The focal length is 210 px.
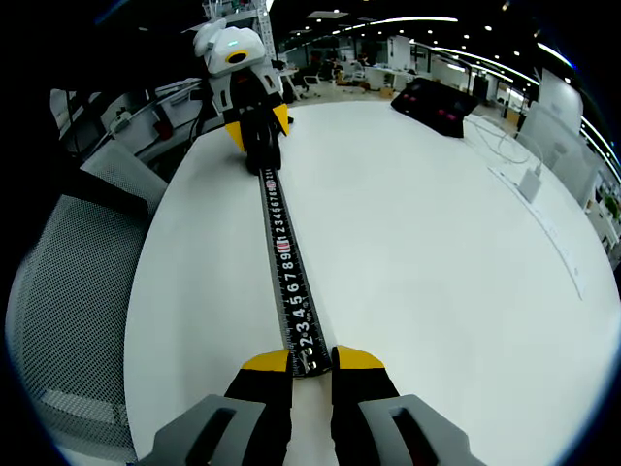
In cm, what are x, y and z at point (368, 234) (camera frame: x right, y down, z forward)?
(5.1, -1.3, 18.3)

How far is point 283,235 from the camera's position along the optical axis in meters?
0.182

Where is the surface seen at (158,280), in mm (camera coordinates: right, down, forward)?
(-164, 34, 173)

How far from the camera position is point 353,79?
3194 mm

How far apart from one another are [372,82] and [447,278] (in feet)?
15.367

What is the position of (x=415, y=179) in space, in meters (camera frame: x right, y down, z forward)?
(0.133, -0.089, 0.231)

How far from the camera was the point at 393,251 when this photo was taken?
0.553 ft

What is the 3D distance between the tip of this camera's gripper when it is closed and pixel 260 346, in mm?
42

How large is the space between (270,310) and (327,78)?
495.2 cm

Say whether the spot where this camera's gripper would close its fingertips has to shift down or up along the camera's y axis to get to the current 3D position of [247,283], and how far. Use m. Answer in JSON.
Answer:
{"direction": "up", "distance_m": 0.032}

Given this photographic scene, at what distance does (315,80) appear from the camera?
313.2 cm

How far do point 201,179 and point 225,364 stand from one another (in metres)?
0.286

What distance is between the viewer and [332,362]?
0.104 m

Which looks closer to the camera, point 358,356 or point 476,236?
point 358,356

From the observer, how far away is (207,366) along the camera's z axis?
0.121m

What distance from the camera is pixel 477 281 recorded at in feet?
0.461

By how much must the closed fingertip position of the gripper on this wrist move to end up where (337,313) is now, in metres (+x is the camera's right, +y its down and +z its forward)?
(0.014, -0.015, 0.016)

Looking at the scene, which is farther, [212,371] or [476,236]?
[476,236]

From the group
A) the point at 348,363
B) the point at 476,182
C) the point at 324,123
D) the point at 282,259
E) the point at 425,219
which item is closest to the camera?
the point at 348,363

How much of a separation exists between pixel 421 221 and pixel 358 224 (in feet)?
0.220

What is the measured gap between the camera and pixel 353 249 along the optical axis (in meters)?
0.174

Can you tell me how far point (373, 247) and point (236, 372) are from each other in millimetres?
148

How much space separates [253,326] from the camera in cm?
14.0

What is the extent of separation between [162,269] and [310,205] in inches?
7.05

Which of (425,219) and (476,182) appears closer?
(425,219)

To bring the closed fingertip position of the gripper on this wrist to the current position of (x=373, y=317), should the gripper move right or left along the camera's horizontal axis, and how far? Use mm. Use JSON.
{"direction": "right", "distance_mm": 39}

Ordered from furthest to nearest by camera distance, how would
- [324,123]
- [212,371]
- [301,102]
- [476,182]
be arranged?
[301,102] → [324,123] → [476,182] → [212,371]
